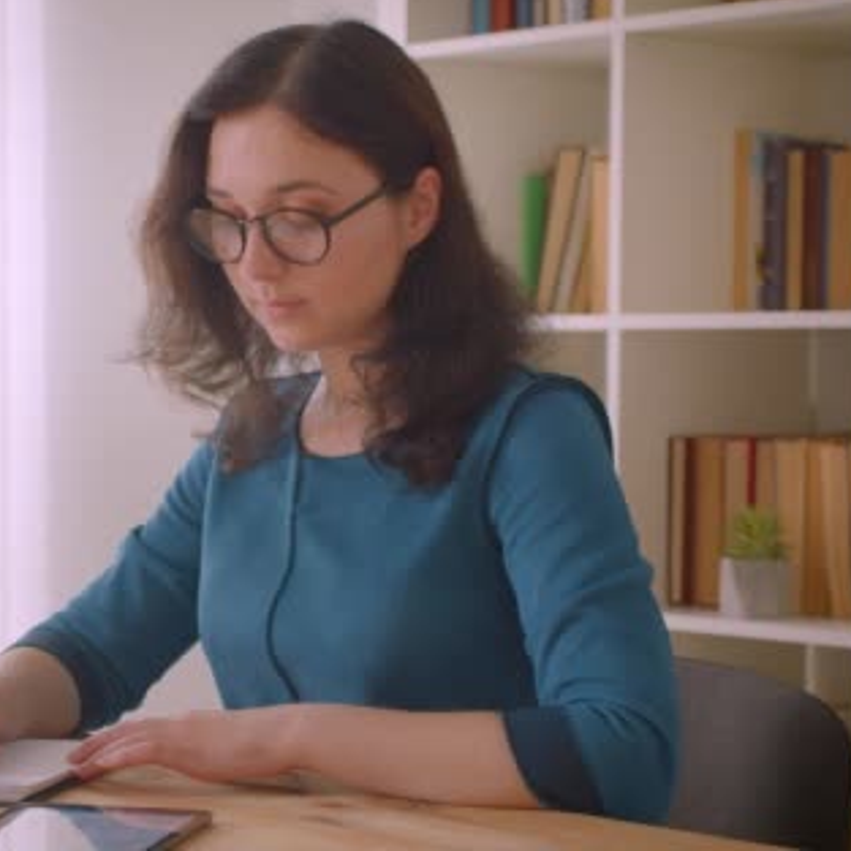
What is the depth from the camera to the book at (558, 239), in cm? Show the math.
Opposite edges: (572, 145), (549, 313)
Physical size across the view ≈ 27.2 cm
Size in pixels = sqrt((572 - 549)^2 + (313 - 145)^2) = 170 px
Focal length ≈ 1980 px
Distance from the camera = focal length * physical size / size in pixels = 1980 * 27.2 / 170 = 316.8 cm
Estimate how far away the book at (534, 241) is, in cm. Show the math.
Opposite edges: (535, 171), (532, 296)
Physical size across the view ≈ 20.5 cm
Size in pixels = sqrt((535 - 532)^2 + (296 - 171)^2) = 125 px
Distance from the camera = focal length * physical size / size in pixels = 1980 * 20.5 / 125 = 324.7 cm
